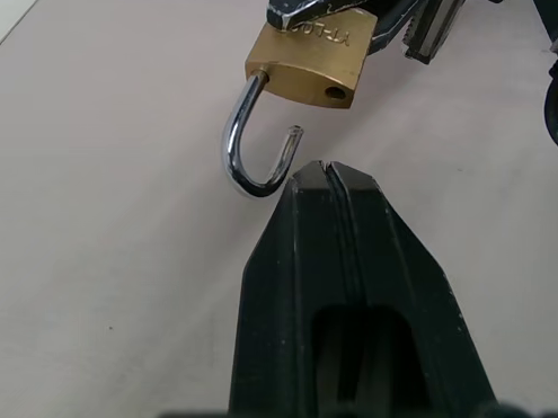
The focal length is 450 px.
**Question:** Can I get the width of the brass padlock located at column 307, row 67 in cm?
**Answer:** 2.3 cm

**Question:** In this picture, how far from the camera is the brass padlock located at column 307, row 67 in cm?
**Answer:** 9.3 cm

